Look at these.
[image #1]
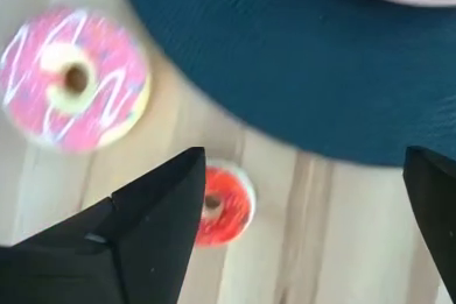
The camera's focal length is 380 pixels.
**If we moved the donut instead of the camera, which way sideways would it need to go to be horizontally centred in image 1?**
right

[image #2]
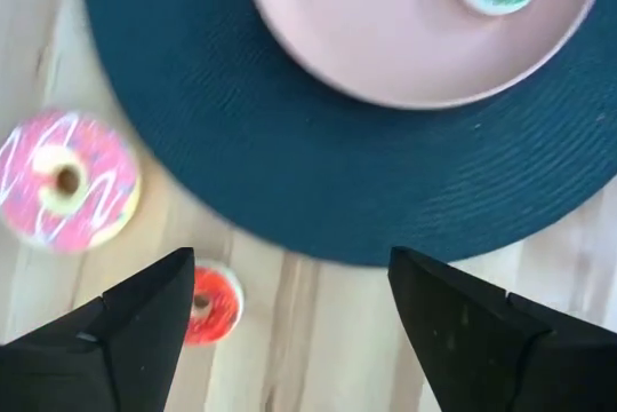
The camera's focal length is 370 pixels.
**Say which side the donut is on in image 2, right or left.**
left

